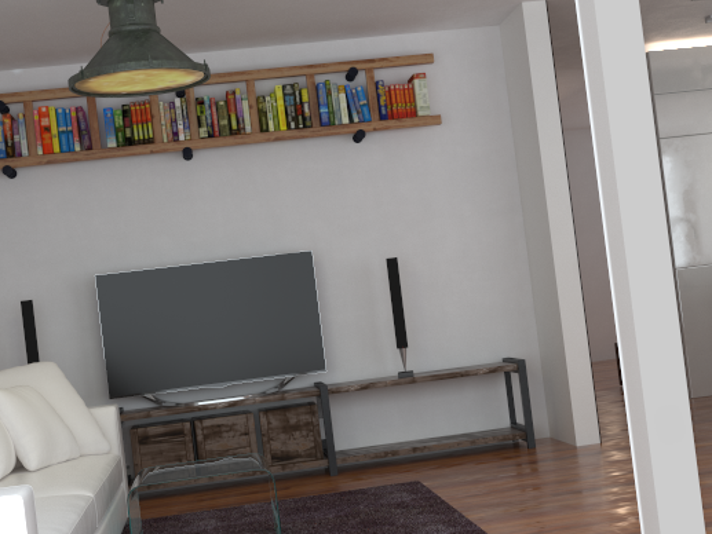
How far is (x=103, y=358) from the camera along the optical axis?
23.1ft

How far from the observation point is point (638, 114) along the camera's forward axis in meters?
2.28

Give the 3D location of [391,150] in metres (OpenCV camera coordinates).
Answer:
(0.21, -0.69, 7.28)

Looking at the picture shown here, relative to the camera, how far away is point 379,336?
7.23m

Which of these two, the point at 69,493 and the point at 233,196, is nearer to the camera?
the point at 69,493

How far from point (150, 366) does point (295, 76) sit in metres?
1.87

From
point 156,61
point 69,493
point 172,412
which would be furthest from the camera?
point 172,412

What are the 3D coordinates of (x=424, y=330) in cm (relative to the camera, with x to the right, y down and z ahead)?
(41, 38, 726)

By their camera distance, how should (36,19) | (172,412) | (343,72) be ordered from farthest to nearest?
(343,72), (172,412), (36,19)

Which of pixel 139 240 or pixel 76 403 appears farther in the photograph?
pixel 139 240

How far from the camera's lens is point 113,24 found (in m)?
4.94

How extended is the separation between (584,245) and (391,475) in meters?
7.13

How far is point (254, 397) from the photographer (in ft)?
22.4

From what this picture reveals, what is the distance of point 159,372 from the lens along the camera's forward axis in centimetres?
688

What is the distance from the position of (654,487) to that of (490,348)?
5.06m

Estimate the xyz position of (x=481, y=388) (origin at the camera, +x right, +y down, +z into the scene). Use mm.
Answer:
(749, 729, 7288)

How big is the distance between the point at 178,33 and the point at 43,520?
11.7 ft

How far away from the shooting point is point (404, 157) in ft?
23.9

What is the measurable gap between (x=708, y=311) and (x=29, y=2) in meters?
5.11

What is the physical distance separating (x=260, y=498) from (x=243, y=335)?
1058 millimetres

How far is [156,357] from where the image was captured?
22.6 ft

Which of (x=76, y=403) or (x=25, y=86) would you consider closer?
(x=76, y=403)

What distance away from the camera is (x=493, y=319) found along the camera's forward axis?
732cm
